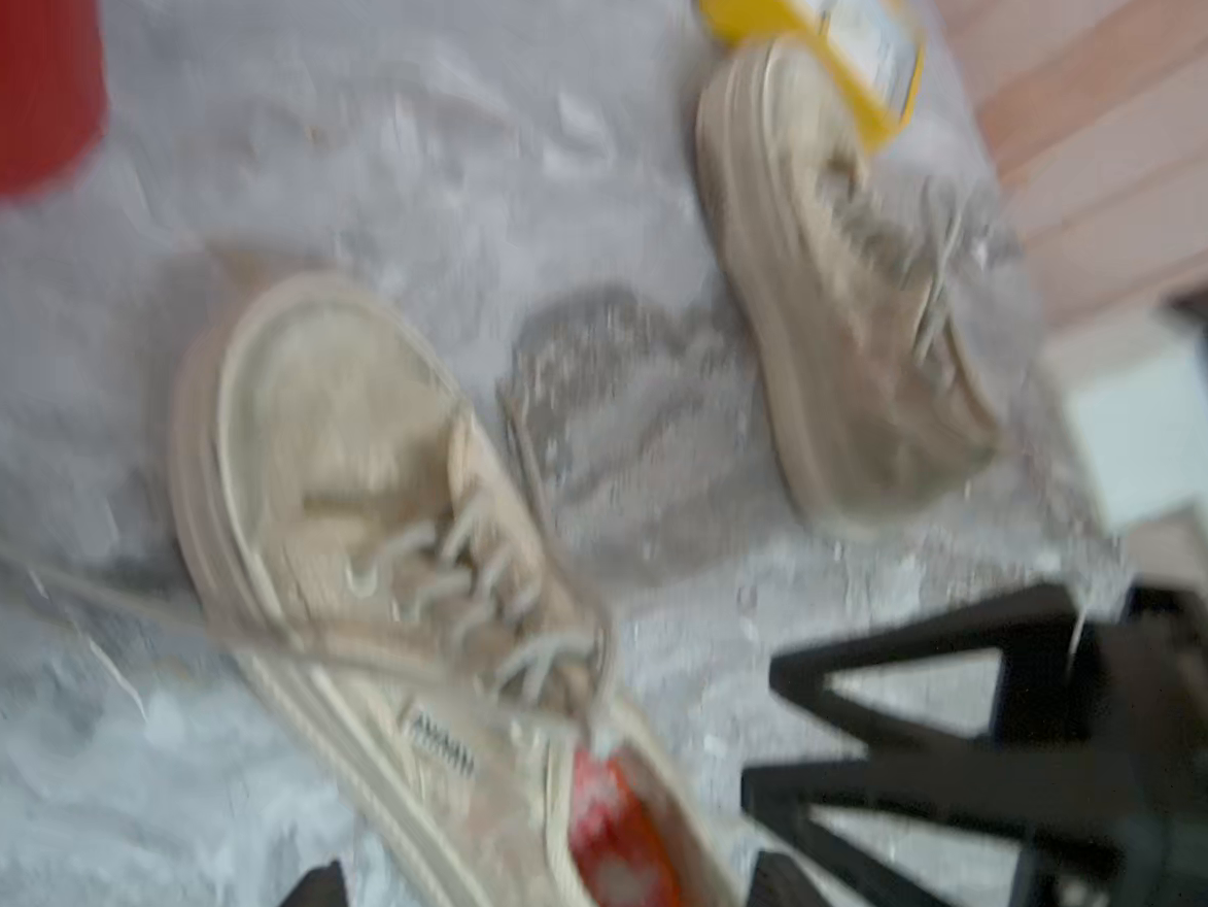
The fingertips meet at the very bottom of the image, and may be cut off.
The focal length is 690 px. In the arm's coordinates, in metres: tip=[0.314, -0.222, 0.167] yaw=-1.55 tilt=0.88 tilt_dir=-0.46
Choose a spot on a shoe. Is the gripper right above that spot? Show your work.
Shoe: at (357, 529)
Going straight down, the gripper lands at: (318, 787)
Gap right in the image ≈ -0.006 m (as if seen from straight overhead; perspective puts the point's pixel right of the landing spot)
Gap up in the image ≈ 0.068 m
Image right, in the arm's axes = (cos(yaw), sin(yaw)) = (cos(-1.55), sin(-1.55)) = (0.021, -1.000)
Image up, in the arm's axes = (-sin(yaw), cos(yaw)) = (1.000, 0.021)
Move = gap right × image right + gap up × image up = -0.006 × (0.021, -1.000) + 0.068 × (1.000, 0.021) = (0.068, 0.007) m
Target = tip + move = (0.314, -0.222) + (0.068, 0.007) = (0.382, -0.215) m
Distance to move = √(0.068² + 0.007²) = 0.068 m
Lined up (within 0.02 m)? 0.068 ≥ 0.02, so no
